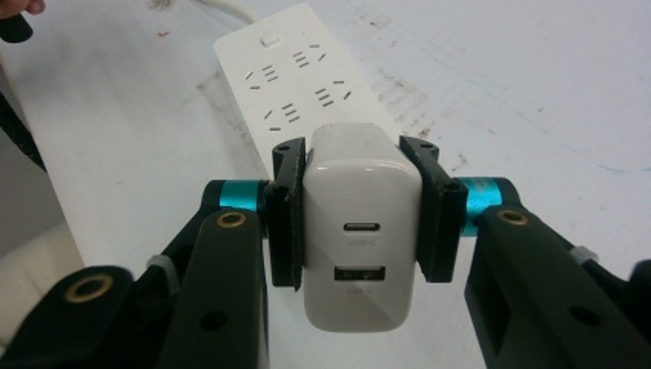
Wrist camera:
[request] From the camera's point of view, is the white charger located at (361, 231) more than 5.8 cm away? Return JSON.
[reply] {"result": true}
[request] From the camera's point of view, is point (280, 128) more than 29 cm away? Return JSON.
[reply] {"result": false}
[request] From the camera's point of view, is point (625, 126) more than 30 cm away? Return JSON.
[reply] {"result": false}
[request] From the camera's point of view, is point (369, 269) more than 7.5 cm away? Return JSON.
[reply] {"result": true}
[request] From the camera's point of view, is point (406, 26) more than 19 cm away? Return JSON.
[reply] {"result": true}
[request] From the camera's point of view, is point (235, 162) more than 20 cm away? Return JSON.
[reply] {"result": true}
